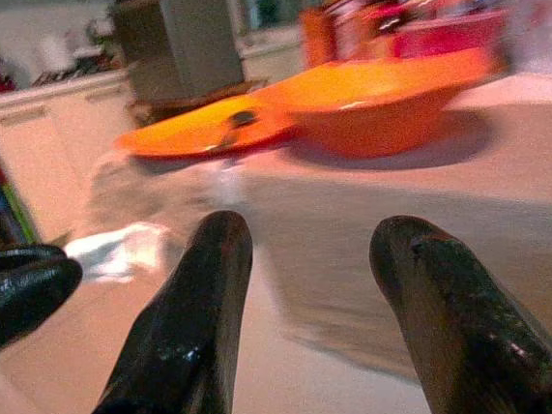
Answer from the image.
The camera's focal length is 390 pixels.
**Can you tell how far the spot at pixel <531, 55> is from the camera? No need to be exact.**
0.46m

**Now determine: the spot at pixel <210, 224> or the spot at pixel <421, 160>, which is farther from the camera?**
The spot at pixel <421, 160>

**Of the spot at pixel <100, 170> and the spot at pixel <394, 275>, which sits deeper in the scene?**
The spot at pixel <100, 170>

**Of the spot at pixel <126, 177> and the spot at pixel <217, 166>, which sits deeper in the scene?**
The spot at pixel <126, 177>

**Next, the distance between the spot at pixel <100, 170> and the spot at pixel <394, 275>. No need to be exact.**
0.38m

